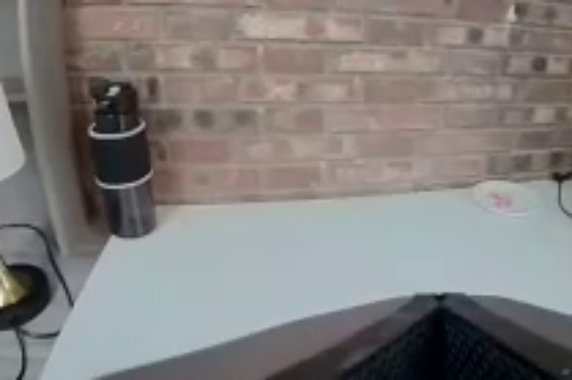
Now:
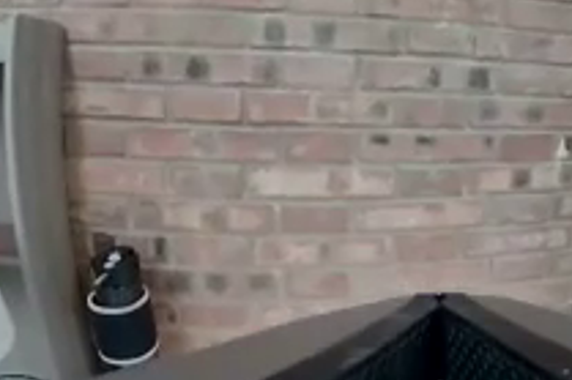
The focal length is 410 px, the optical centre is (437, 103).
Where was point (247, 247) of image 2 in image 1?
[233, 84]
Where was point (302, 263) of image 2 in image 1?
[281, 100]
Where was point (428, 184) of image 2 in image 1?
[394, 33]
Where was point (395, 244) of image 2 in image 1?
[363, 86]
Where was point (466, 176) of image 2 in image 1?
[427, 29]
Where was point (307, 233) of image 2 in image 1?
[286, 73]
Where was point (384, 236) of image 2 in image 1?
[354, 78]
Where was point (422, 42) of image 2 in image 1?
out of view
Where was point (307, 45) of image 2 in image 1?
out of view
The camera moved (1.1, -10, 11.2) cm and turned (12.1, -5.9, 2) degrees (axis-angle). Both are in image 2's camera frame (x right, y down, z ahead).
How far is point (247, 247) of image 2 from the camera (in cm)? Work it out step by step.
Same point in image 1: (233, 84)
Lens distortion: too large to triangulate
Estimated depth ≈ 59.7 cm
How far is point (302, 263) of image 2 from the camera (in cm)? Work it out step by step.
Same point in image 1: (281, 100)
Lens distortion: too large to triangulate
Estimated depth ≈ 62.2 cm
